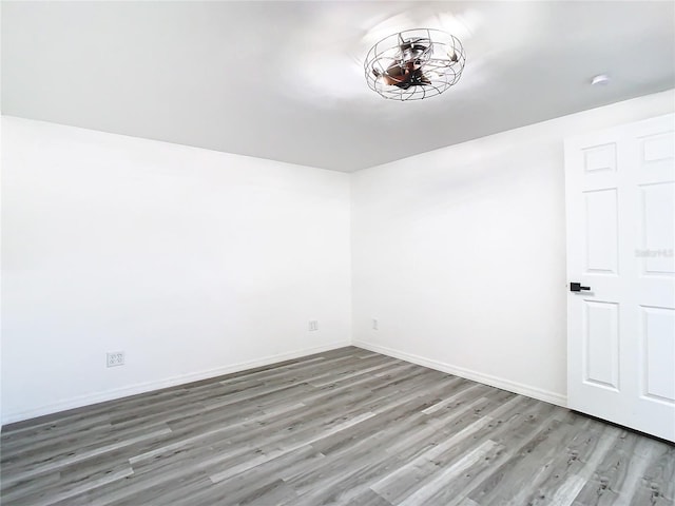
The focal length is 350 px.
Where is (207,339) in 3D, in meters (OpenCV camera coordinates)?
(-1.33, 0.89, 3.61)

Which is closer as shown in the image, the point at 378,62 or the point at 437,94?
the point at 378,62

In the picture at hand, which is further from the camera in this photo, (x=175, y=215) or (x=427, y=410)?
(x=175, y=215)

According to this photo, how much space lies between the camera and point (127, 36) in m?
1.75

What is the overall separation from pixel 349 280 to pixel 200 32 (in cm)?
356

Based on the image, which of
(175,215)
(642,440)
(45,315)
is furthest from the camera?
(175,215)

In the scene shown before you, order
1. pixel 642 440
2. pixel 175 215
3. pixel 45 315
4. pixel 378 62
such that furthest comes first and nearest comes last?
pixel 175 215
pixel 45 315
pixel 642 440
pixel 378 62

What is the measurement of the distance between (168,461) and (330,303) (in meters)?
2.75

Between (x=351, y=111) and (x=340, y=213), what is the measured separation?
85.8 inches

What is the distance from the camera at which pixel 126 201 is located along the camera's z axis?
318cm

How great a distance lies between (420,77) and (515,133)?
1.61 meters

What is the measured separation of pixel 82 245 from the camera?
2979 mm

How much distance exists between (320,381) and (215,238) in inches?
71.0

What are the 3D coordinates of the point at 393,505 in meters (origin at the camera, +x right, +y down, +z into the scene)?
(0.28, 1.25, 1.76)

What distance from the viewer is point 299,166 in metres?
4.36

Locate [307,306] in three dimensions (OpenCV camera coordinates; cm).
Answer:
(-38, 66, 442)

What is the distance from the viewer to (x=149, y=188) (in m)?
3.31

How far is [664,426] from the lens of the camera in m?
2.28

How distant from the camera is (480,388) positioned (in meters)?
3.26

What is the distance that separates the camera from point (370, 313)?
4594 mm

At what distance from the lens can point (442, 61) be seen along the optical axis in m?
1.88

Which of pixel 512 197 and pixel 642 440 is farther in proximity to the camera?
pixel 512 197

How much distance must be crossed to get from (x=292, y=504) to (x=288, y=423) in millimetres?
873
